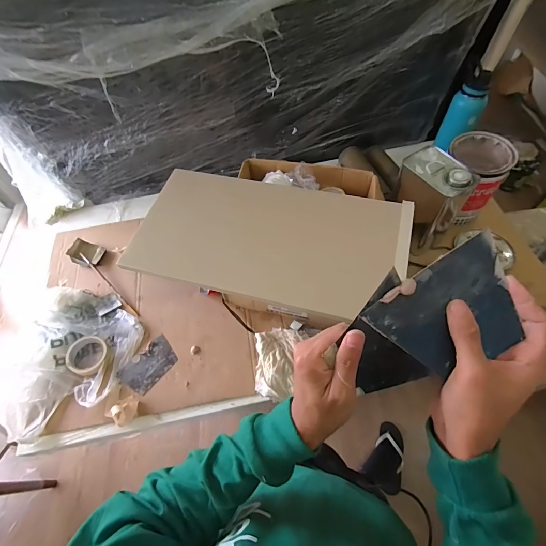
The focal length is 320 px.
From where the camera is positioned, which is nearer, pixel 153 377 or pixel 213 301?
pixel 153 377

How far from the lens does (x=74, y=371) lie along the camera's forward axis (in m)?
0.784

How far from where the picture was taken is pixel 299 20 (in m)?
0.741

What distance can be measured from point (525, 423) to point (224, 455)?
1.572 meters

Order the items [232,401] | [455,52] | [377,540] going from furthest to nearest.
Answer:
[455,52], [232,401], [377,540]

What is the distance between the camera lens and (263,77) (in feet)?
2.780

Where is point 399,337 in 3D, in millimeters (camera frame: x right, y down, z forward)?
(118, 61, 300)

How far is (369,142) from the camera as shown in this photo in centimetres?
108.1

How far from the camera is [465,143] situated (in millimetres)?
895

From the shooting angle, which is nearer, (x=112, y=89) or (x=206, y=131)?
(x=112, y=89)

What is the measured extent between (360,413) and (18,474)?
1.418m

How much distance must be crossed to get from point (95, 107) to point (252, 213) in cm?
50.8

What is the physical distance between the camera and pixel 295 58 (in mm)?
818

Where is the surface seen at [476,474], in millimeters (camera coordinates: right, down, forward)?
(172, 170, 271)

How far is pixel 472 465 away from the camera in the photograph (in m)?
0.270

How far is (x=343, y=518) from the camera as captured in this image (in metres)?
0.383

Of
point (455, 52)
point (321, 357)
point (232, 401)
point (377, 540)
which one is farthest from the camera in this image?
point (455, 52)

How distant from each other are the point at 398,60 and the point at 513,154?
388 mm

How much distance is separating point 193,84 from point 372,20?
1.531ft

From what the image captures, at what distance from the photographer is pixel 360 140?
42.39 inches

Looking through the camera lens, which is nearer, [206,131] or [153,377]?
[153,377]

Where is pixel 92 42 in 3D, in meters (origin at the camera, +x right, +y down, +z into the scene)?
(-0.413, -0.529, 0.736)

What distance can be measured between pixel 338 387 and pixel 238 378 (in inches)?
21.64
